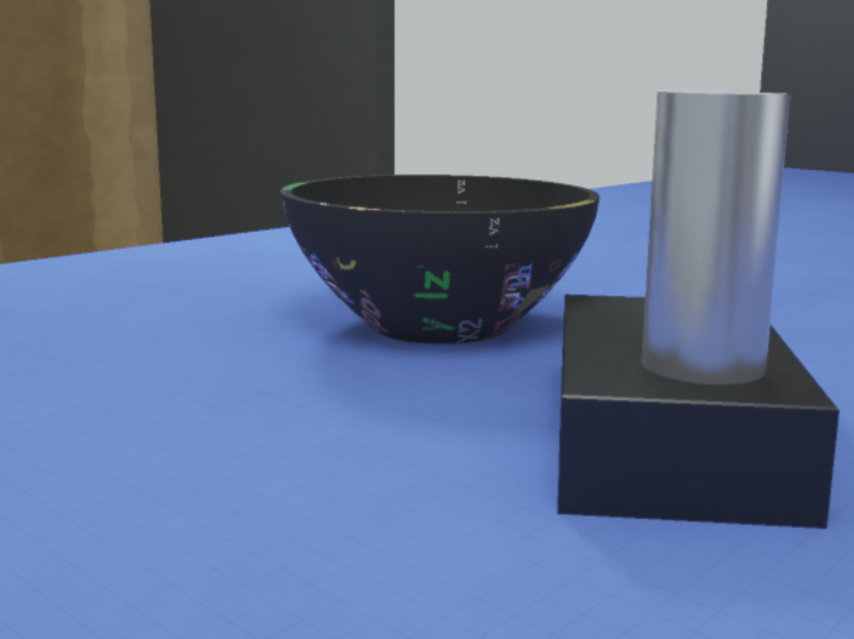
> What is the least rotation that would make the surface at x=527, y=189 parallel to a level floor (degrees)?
82
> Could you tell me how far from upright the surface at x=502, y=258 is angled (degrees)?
24
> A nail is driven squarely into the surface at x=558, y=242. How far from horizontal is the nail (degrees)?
19
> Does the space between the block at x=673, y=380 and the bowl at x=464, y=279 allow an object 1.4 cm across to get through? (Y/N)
Y
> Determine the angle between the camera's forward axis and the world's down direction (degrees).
76
